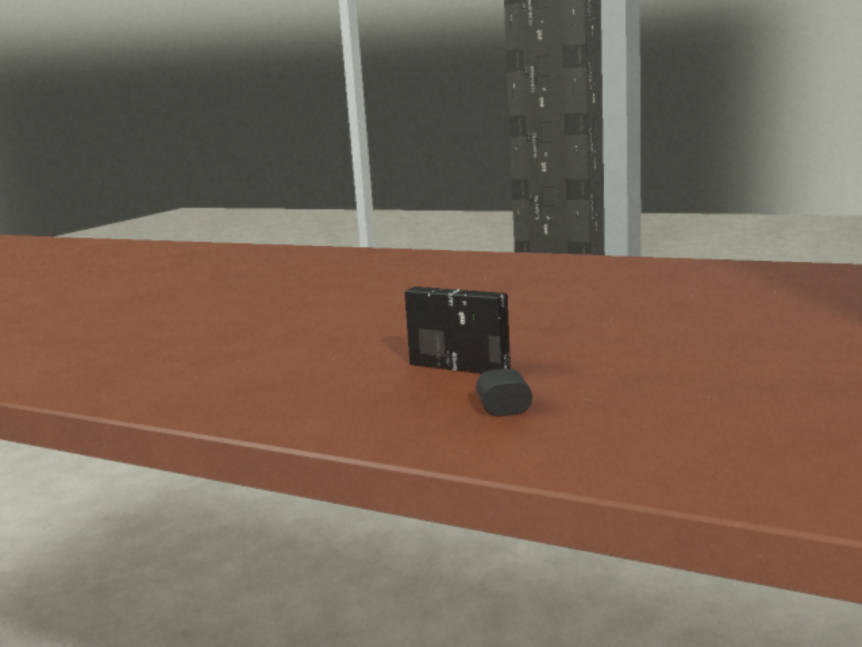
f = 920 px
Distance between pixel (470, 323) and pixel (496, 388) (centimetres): 8.9
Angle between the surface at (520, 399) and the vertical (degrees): 0
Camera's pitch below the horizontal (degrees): 15
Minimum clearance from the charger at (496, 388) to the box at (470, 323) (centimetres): 2.9
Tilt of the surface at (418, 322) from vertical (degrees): 0
